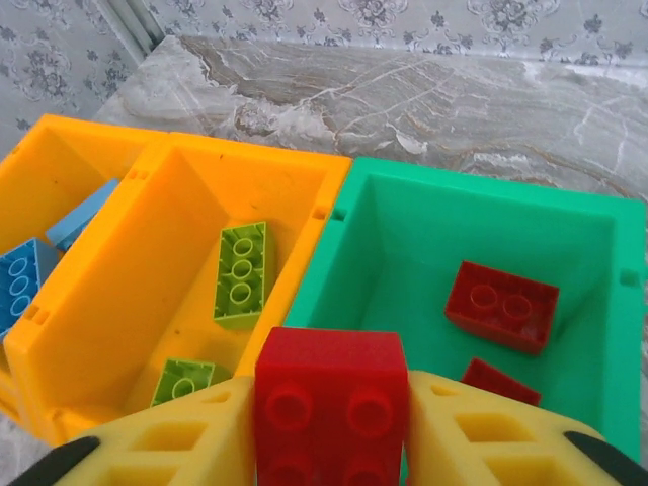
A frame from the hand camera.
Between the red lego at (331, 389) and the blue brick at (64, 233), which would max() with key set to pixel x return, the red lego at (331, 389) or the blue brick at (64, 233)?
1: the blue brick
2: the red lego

2: the red lego

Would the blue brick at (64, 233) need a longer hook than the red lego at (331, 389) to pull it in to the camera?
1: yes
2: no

1: yes

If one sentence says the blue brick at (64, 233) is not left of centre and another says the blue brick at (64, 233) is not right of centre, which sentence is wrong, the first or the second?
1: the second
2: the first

2: the first

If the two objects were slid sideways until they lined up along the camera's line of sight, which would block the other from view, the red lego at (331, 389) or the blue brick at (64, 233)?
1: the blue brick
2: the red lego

2: the red lego

